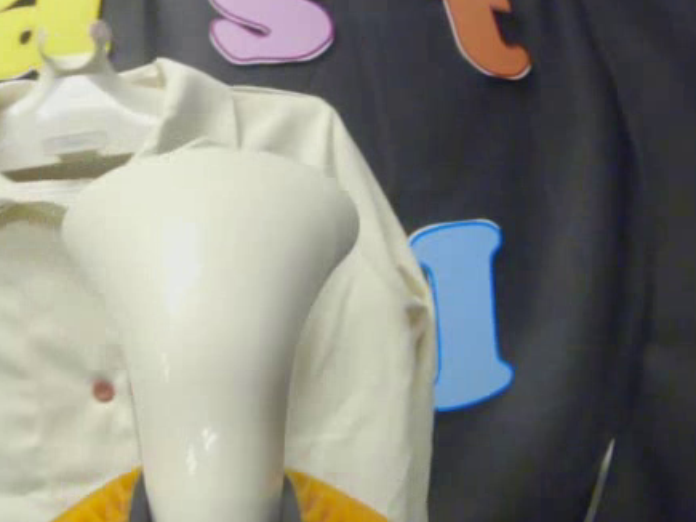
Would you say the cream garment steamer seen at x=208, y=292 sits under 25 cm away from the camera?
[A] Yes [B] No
A
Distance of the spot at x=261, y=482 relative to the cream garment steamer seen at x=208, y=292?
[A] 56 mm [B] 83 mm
A
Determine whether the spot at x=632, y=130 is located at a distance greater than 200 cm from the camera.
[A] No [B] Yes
A
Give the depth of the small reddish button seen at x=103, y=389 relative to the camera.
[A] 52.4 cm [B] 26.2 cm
B
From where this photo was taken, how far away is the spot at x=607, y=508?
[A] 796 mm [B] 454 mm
A
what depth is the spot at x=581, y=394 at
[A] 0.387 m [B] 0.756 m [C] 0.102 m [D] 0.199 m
B
